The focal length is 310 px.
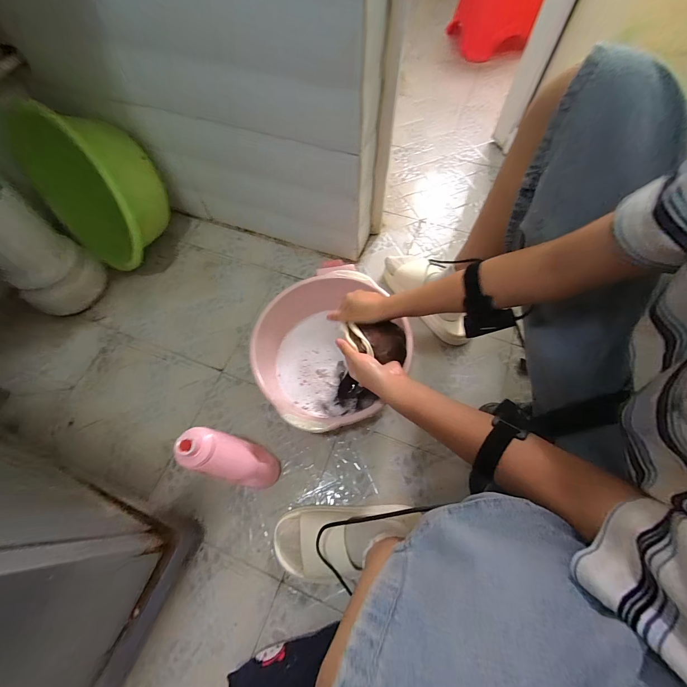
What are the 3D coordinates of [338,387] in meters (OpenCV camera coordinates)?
(-0.010, 0.093, 0.665)

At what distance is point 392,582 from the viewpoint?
192 millimetres

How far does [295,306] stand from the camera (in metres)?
0.686

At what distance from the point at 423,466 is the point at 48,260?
0.925m

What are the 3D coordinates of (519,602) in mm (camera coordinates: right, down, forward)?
(104, 153, 184)

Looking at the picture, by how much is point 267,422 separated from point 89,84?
833 millimetres

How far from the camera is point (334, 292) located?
702mm

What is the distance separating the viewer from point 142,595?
47.6 centimetres

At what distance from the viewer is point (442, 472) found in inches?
24.06

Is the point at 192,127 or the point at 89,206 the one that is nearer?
the point at 192,127

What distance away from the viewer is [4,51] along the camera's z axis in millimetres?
673

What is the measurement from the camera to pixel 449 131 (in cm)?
116.2

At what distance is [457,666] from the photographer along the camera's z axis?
0.141m

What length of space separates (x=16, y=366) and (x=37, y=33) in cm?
71.5

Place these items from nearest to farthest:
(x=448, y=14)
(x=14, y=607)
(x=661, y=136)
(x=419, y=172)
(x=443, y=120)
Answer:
(x=661, y=136) → (x=14, y=607) → (x=419, y=172) → (x=443, y=120) → (x=448, y=14)

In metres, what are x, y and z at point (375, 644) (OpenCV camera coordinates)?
(0.015, 0.141, 0.147)

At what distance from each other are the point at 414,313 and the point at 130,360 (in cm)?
67.6

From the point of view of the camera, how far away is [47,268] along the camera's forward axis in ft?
2.299

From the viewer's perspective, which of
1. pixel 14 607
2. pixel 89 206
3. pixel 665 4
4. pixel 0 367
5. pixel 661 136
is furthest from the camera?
pixel 89 206

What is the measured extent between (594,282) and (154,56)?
79.3 cm

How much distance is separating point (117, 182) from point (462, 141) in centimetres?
110.1

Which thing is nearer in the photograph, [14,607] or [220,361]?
[14,607]

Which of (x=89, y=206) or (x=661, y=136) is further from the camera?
(x=89, y=206)
